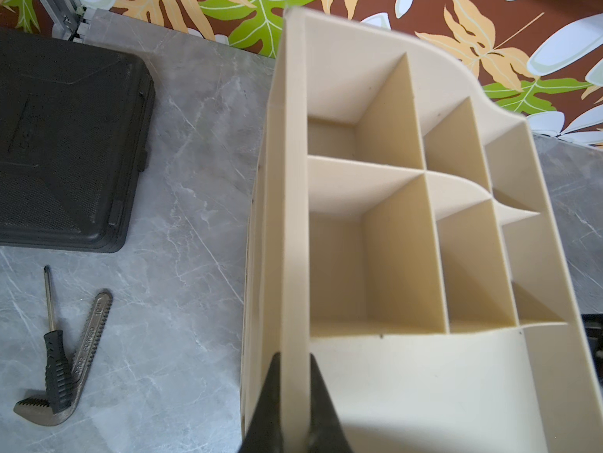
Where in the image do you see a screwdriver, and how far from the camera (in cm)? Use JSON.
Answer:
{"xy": [53, 342], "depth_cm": 26.4}

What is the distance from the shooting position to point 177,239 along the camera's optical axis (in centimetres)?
33.7

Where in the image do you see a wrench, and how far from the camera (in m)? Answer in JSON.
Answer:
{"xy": [81, 362], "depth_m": 0.274}

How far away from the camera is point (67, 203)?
0.258 m

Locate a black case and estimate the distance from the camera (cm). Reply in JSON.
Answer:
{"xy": [29, 140], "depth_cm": 26.3}

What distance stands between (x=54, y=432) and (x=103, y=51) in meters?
0.400

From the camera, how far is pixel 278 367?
0.077 m

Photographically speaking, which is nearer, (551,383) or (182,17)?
(551,383)

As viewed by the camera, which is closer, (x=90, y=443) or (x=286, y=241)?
(x=286, y=241)

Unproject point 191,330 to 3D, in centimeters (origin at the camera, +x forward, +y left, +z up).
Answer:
(31.5, 13.4, -11.9)

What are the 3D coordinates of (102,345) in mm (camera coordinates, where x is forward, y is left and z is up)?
(289, 225, -125)

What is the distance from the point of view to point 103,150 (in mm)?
280

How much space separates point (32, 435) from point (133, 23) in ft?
1.700

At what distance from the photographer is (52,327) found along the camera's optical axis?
0.276 meters

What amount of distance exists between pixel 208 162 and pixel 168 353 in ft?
0.778

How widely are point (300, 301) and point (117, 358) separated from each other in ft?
1.049

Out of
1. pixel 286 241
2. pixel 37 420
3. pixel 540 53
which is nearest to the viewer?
pixel 286 241

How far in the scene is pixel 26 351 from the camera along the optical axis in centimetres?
27.0

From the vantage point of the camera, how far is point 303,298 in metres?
0.078

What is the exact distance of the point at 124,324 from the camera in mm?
299
